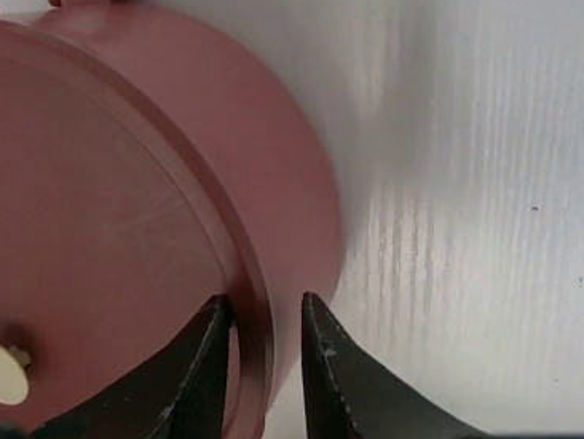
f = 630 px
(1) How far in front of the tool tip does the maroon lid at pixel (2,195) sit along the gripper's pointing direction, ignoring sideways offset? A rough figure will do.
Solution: Something like 0.03 m.
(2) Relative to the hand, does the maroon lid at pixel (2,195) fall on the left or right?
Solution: The maroon lid at pixel (2,195)? left.
